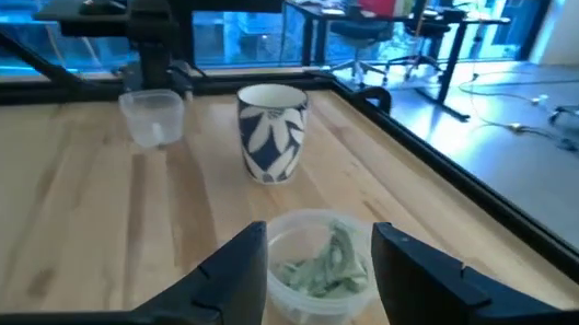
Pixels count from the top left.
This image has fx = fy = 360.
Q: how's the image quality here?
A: it's a bit soft and blurry, with a bluish tint in the background.
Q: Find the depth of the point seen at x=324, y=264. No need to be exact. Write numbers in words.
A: twenty-nine centimetres
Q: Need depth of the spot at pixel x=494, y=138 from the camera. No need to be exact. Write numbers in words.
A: two hundred fifty-eight centimetres
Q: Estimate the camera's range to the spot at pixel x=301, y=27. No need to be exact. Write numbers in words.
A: three hundred eighteen centimetres
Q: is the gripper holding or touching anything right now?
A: its open fingers are around the clear round container with the pale green stuff, but it's hard to tell if they're touching it.
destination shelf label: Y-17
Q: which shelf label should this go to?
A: shelf Y-17
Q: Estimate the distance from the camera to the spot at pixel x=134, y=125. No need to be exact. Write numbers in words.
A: fifty centimetres
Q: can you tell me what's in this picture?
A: a wooden tabletop with a patterned dark blue and white cup, a small empty clear container and a clear round container with something pale green inside, with black gripper fingers in front and an office-like room behind.
